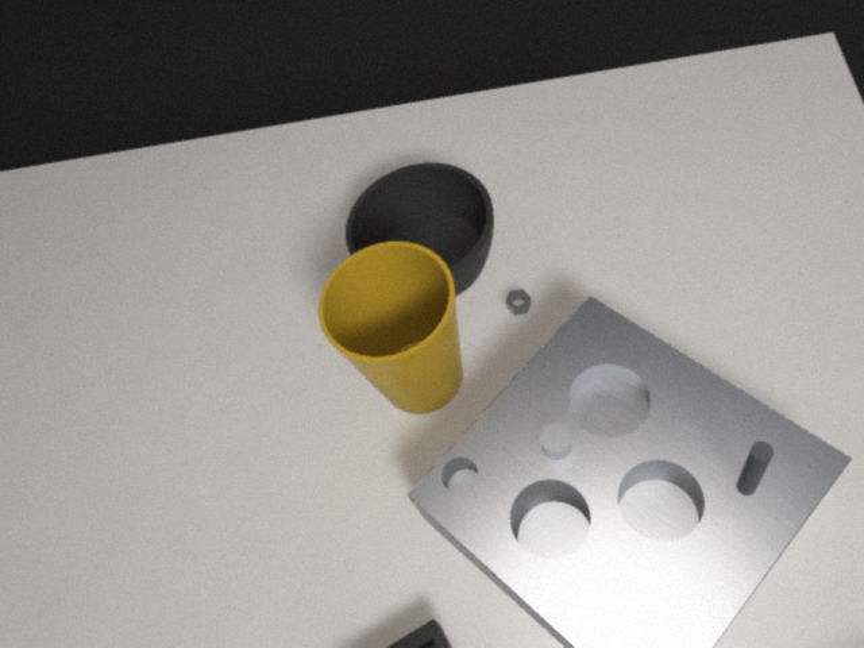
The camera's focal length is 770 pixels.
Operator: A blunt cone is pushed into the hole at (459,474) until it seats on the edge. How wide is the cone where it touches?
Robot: 0.9 inches.
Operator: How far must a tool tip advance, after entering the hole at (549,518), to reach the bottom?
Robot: 1.6 inches.
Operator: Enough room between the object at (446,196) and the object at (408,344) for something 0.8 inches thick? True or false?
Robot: False.
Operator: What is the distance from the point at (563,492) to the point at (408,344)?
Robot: 6.4 inches.
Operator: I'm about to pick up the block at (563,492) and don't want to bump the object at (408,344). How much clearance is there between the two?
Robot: 1.5 inches.
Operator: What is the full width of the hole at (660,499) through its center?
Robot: 1.8 inches.
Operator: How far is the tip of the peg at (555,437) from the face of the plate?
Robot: 0.5 inches.
